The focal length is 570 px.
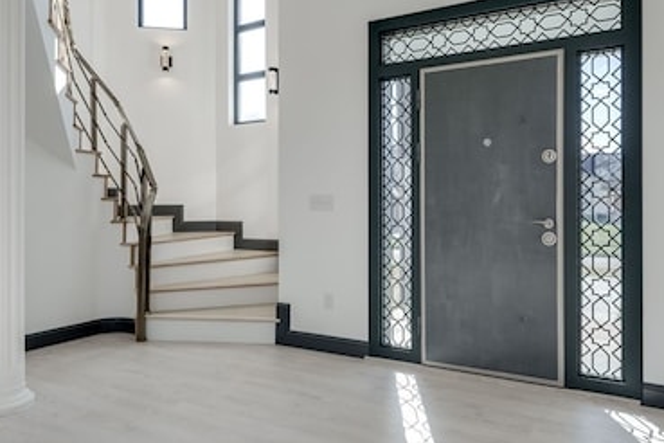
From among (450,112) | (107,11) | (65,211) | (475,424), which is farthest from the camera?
(107,11)

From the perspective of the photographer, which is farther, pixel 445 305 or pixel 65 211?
pixel 65 211

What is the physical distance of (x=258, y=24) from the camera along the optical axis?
20.2 feet

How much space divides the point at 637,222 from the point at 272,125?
377 cm

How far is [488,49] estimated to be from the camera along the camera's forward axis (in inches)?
147

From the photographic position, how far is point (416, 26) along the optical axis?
400 cm

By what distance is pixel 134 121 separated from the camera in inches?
235

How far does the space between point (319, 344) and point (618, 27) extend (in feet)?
9.93

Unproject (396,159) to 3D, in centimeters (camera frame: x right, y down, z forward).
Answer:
(48, -47, 419)

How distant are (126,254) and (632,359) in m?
4.05

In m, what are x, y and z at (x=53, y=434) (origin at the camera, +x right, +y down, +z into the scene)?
(-1.41, 1.07, 2.91)

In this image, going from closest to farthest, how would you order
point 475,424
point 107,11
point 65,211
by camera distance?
point 475,424
point 65,211
point 107,11

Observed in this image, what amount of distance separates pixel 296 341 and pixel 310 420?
1.53 metres

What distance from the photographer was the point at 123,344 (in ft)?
15.5

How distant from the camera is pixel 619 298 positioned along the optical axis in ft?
11.1

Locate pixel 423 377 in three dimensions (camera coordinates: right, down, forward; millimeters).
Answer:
(614, 1038, 3842)

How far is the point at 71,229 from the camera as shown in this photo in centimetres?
491

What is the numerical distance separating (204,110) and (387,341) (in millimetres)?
3475

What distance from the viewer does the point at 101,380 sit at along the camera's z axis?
3787 mm

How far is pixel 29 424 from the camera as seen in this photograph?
3.05m

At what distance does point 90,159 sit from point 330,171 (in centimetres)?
224

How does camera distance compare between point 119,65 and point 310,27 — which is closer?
point 310,27

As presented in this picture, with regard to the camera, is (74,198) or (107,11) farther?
(107,11)
